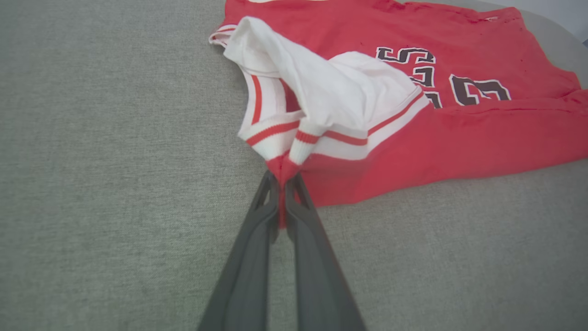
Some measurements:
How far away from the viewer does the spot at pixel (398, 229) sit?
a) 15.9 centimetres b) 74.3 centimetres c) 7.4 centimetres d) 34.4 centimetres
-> a
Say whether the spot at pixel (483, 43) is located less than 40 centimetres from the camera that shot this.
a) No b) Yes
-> b
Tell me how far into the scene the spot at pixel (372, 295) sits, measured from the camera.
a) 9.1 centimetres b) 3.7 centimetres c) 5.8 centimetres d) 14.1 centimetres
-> d
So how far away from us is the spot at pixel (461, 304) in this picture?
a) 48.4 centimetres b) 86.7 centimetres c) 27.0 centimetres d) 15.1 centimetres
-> d
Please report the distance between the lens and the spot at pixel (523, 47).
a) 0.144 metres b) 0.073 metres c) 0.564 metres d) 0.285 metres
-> d
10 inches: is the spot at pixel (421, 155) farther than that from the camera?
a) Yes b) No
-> b
